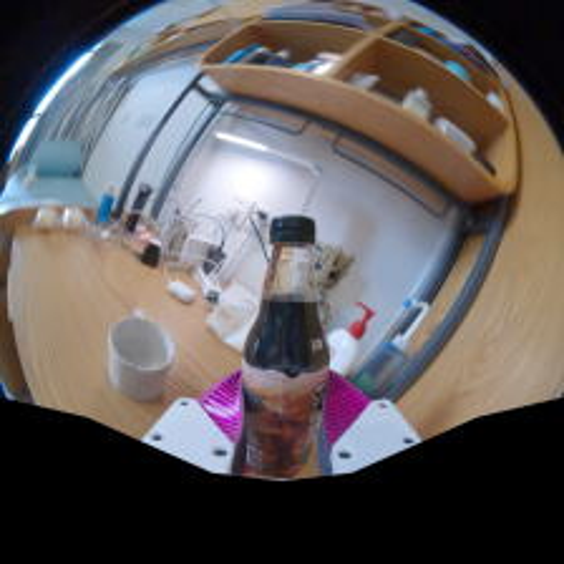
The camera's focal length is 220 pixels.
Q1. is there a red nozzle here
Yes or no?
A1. yes

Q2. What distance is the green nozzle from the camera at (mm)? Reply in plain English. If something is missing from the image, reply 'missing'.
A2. missing

